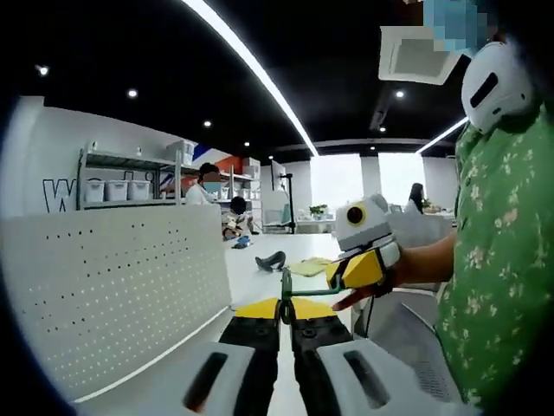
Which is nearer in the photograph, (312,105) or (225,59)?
(225,59)

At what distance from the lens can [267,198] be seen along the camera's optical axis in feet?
18.571

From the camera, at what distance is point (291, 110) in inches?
101.04

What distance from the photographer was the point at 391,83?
6.778 feet

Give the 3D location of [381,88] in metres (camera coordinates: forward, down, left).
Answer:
(2.335, -2.176, -1.761)

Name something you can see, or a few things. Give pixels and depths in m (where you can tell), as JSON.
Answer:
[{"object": "white pegboard panel", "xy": [112, 286]}, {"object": "yellow-green sheet", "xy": [307, 267], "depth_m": 0.949}, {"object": "green floral shirt", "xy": [502, 286]}, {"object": "green hook rod", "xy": [313, 293]}]

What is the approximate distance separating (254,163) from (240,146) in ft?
2.340

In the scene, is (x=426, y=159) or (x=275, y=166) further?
(x=426, y=159)

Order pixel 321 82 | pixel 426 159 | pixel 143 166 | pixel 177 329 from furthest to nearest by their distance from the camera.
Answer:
1. pixel 426 159
2. pixel 321 82
3. pixel 143 166
4. pixel 177 329

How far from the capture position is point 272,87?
75.11 inches

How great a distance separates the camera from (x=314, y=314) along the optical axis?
75 millimetres

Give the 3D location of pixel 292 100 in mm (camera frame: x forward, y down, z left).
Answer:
(3012, -2101, -198)

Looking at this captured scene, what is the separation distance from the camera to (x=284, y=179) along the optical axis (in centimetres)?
246.6

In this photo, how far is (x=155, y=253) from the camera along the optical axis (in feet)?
1.107

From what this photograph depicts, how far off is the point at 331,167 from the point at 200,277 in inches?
221.83

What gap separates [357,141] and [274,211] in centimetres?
296.7

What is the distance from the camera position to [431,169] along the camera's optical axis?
14.805 feet

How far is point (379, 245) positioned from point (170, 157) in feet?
10.718
